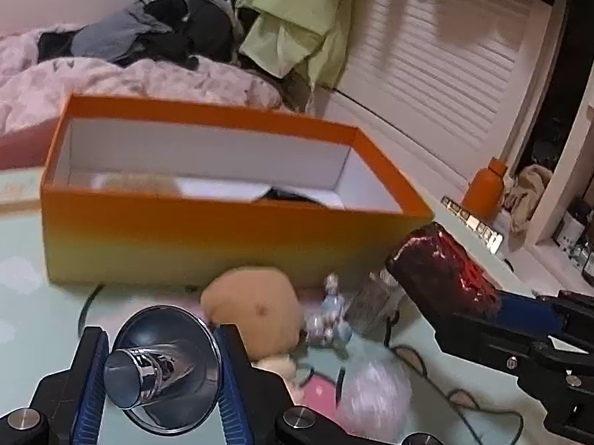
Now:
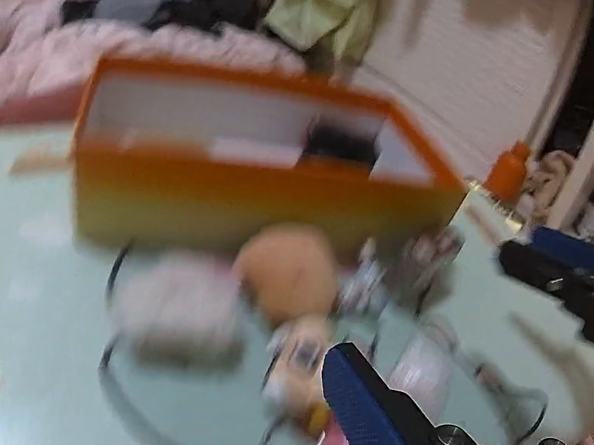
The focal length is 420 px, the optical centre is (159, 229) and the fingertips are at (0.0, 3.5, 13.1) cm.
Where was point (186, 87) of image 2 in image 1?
[157, 123]
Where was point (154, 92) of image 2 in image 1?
[125, 128]
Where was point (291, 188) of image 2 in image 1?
[257, 223]
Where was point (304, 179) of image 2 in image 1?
[270, 214]
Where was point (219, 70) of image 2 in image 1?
[191, 104]
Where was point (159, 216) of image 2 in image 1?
[128, 255]
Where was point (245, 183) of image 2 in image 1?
[206, 222]
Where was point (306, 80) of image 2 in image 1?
[276, 111]
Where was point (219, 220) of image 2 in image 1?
[187, 257]
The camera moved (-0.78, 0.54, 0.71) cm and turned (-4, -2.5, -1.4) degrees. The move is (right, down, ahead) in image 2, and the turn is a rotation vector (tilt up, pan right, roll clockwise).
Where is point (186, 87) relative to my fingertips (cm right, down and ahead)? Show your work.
Same point in image 1: (157, 123)
Lens distortion: too large to triangulate
Depth by eye: about 29.1 cm
Right of the camera: about 2.0 cm
Down from the camera: about -10.3 cm
From the fingertips = (right, down, depth) - fingertips = (2.0, -10.3, 29.1) - (0.0, 3.5, 13.1) = (2.0, -13.8, 16.0) cm
If I closed now, would that point be between the fingertips? no
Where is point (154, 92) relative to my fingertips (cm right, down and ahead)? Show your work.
Same point in image 1: (125, 128)
Lens distortion: too large to triangulate
Depth by eye: about 29.3 cm
Right of the camera: about -0.4 cm
Down from the camera: about -10.0 cm
From the fingertips = (right, down, depth) - fingertips = (-0.4, -10.0, 29.3) - (0.0, 3.5, 13.1) = (-0.4, -13.5, 16.2) cm
If I closed now, would that point be between the fingertips? no
